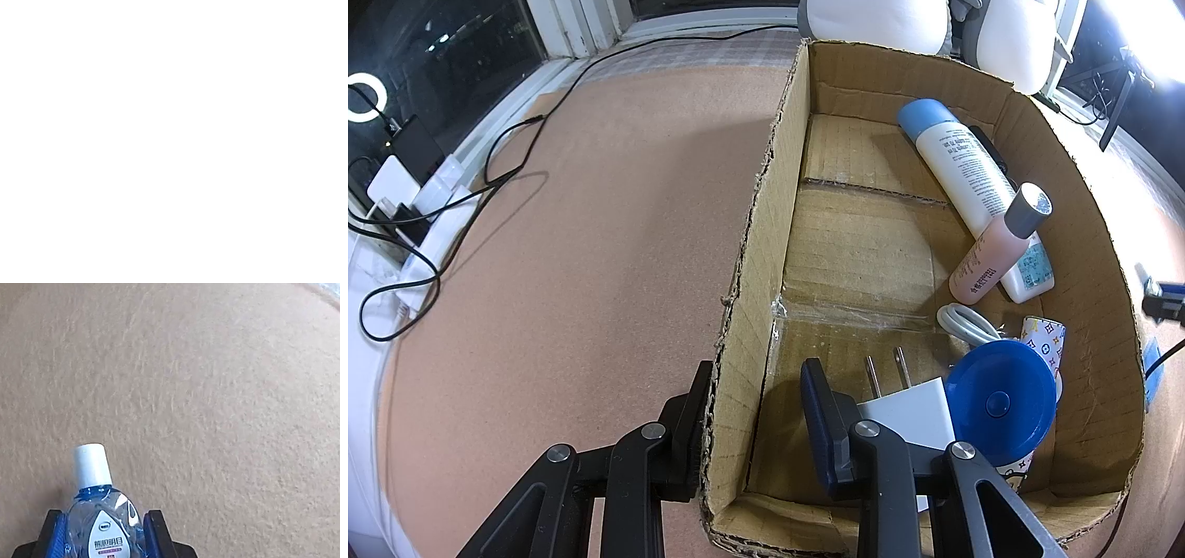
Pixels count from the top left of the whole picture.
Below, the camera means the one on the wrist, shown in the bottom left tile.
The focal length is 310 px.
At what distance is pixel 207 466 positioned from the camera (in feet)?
0.490

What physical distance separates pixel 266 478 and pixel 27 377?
0.445 feet

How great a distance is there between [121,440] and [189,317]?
0.281 ft

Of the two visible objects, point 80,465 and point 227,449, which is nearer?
point 80,465

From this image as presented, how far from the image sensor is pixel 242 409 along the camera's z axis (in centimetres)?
16.2

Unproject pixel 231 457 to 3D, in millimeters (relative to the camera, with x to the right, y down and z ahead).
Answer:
(31, 18, 153)

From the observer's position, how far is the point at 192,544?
136mm

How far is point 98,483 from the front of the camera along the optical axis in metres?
0.117

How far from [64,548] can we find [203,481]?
0.237 ft

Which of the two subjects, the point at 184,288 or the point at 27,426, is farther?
the point at 184,288

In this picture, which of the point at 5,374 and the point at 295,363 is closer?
the point at 5,374

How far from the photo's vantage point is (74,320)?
16.9 centimetres

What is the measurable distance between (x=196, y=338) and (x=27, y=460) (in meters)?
0.114

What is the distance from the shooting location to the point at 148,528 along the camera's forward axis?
10.3 centimetres

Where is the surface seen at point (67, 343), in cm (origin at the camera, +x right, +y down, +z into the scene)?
(-5.6, -4.4, 16.3)

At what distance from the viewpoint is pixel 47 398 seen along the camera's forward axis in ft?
0.494

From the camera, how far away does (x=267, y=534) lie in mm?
142

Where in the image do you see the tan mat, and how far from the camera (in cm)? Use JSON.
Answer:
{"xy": [203, 393], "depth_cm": 16.2}

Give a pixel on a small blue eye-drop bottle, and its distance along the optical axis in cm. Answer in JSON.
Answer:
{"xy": [102, 533], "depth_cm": 10.6}
